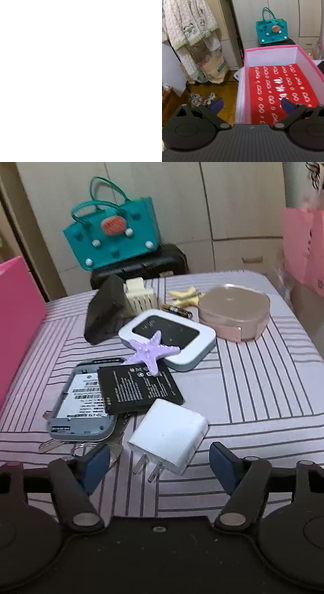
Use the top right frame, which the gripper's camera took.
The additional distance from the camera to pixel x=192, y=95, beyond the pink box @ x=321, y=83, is 106.3 centimeters.
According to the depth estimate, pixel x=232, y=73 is 146.2 centimeters from the camera.
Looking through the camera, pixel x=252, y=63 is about 35.5 centimeters away.
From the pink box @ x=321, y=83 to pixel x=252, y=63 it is 25.5 centimeters.
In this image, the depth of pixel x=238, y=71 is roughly 47.6 centimeters.
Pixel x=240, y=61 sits 143.1 centimeters from the camera.
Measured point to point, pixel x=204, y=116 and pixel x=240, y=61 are 139.7 centimeters apart.
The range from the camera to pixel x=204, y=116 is 7.7 centimeters.
